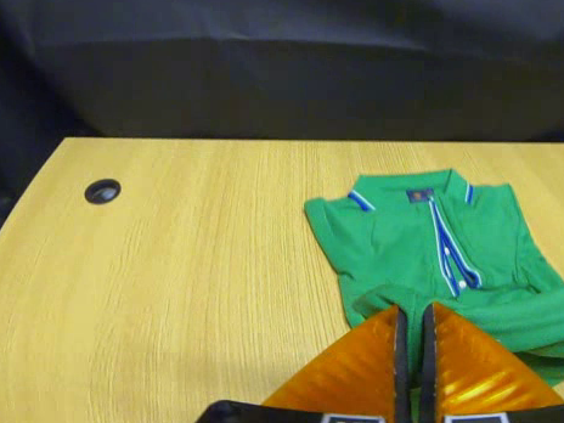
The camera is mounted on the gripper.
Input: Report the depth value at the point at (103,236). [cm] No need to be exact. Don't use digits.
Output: forty-three centimetres
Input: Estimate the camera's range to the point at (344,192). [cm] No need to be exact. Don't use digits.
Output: forty-nine centimetres
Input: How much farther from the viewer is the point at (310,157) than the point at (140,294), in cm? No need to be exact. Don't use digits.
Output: seventeen centimetres
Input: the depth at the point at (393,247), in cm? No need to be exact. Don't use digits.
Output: thirty-nine centimetres
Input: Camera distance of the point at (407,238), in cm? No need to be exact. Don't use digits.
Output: forty centimetres
